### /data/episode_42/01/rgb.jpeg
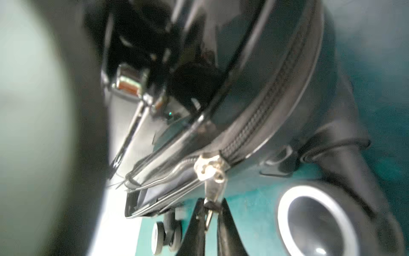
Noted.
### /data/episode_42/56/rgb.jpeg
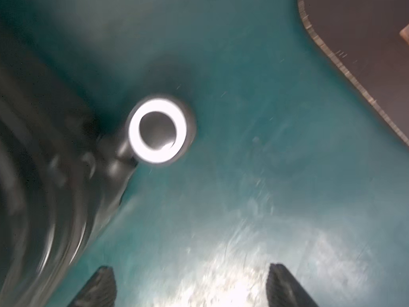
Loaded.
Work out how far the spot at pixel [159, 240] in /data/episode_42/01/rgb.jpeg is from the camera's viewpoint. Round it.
Seen from the camera, the spot at pixel [159, 240] in /data/episode_42/01/rgb.jpeg lies at a depth of 31 cm.
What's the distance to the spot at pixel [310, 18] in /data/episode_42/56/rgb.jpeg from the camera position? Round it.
The distance between the camera and the spot at pixel [310, 18] in /data/episode_42/56/rgb.jpeg comes out to 23 cm.
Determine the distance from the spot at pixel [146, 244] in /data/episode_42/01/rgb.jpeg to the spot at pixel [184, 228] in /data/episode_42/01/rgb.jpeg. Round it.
The distance of the spot at pixel [146, 244] in /data/episode_42/01/rgb.jpeg from the spot at pixel [184, 228] in /data/episode_42/01/rgb.jpeg is about 27 cm.
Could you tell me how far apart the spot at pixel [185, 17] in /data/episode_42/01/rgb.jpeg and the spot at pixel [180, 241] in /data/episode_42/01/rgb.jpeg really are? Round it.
The segment joining the spot at pixel [185, 17] in /data/episode_42/01/rgb.jpeg and the spot at pixel [180, 241] in /data/episode_42/01/rgb.jpeg has a length of 37 cm.
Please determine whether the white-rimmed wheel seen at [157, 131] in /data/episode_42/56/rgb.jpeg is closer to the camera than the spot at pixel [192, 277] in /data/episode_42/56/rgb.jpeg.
Yes.
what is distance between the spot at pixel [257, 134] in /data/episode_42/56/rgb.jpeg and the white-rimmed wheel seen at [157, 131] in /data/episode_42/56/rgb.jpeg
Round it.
Measured in 3D, the distance from the spot at pixel [257, 134] in /data/episode_42/56/rgb.jpeg to the white-rimmed wheel seen at [157, 131] in /data/episode_42/56/rgb.jpeg is 10 cm.
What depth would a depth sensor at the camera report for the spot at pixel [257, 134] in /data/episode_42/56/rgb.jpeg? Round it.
Seen from the camera, the spot at pixel [257, 134] in /data/episode_42/56/rgb.jpeg lies at a depth of 26 cm.
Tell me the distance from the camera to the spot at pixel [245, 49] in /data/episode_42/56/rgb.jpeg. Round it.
Along the camera's viewing axis, the spot at pixel [245, 49] in /data/episode_42/56/rgb.jpeg is 25 cm out.
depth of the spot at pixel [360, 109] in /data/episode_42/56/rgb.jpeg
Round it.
The spot at pixel [360, 109] in /data/episode_42/56/rgb.jpeg has a depth from the camera of 25 cm.
